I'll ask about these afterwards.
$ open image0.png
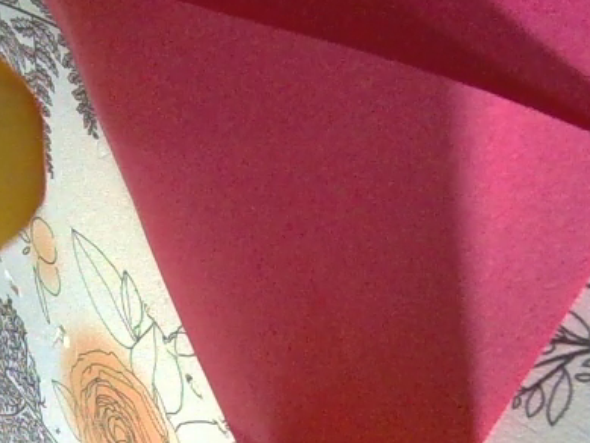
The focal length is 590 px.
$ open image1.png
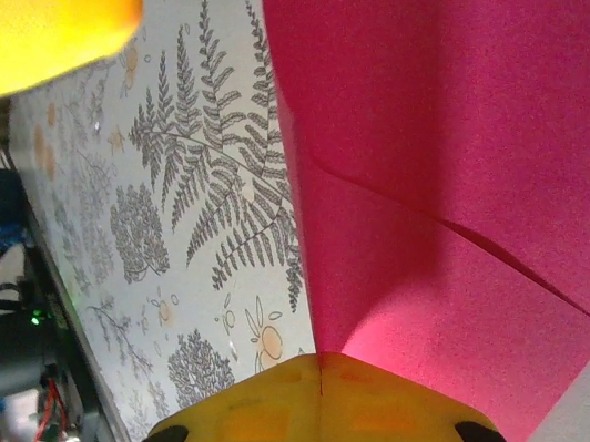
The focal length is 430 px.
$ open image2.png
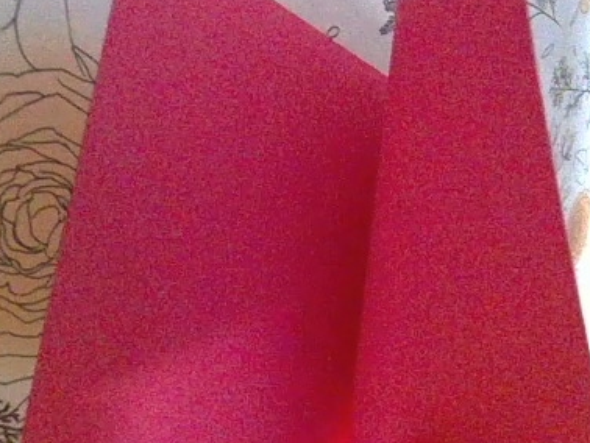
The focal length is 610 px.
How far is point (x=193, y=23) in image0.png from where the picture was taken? Somewhere near 3.0 inches.
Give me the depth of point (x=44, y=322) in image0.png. 5.2 inches, roughly.
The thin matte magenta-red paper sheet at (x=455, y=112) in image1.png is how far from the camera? 3.3 inches.
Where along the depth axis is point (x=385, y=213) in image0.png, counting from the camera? About 2.5 inches from the camera.
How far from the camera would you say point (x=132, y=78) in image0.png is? 3.4 inches, roughly.
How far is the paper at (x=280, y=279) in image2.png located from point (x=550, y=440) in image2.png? Looks like 2.0 inches.
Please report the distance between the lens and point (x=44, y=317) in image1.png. Its depth is about 13.7 inches.
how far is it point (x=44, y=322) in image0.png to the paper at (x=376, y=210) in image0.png The distance is about 3.9 inches.
